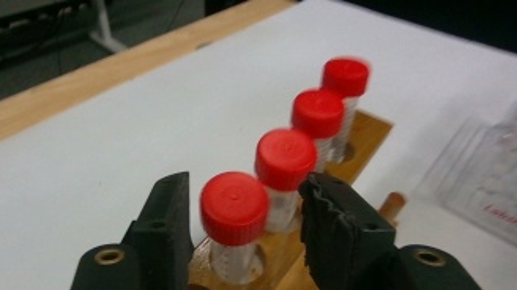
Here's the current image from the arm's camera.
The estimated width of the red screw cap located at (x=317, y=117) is 1.9 cm.
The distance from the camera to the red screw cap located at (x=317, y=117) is 13.1 cm.
